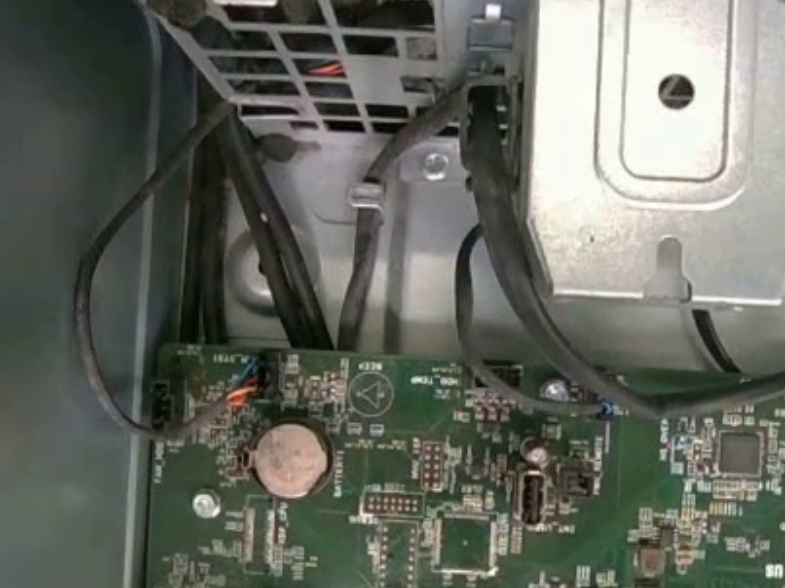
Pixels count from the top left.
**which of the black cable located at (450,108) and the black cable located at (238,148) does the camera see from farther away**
The black cable located at (238,148)

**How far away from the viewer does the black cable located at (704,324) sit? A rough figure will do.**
Roughly 0.22 m

